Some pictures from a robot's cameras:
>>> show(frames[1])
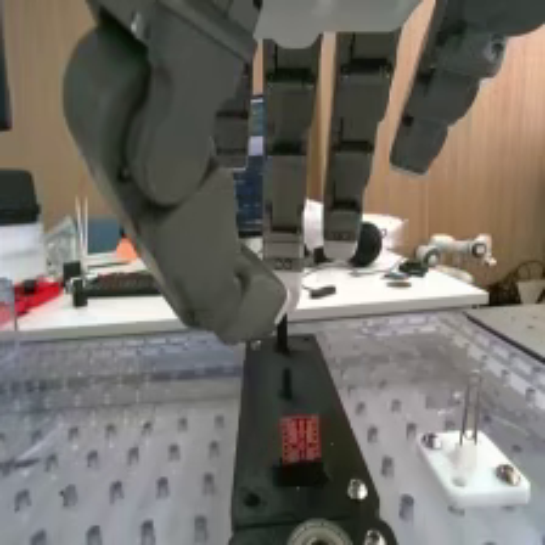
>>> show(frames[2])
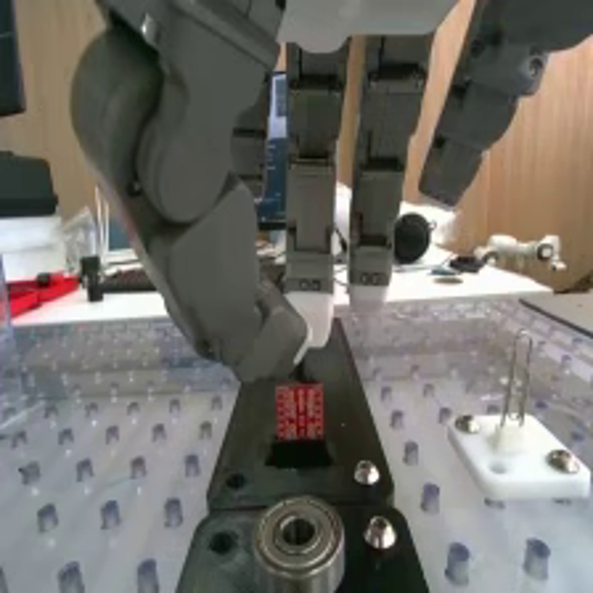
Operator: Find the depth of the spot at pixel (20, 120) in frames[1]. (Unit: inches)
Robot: Roughly 102.4 inches.
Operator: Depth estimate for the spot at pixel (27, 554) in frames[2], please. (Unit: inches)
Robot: Roughly 4.9 inches.
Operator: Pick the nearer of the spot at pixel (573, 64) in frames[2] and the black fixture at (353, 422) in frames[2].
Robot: The black fixture at (353, 422) in frames[2].
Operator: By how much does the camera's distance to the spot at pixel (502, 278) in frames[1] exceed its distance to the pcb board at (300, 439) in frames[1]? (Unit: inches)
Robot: Roughly 105.6 inches.
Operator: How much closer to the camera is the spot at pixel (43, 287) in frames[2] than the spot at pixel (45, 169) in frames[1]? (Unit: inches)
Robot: 71.0 inches.
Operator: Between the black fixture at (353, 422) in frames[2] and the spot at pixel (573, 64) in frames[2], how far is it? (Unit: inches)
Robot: Roughly 128.2 inches.
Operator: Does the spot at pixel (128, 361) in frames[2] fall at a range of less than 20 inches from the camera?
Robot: Yes.
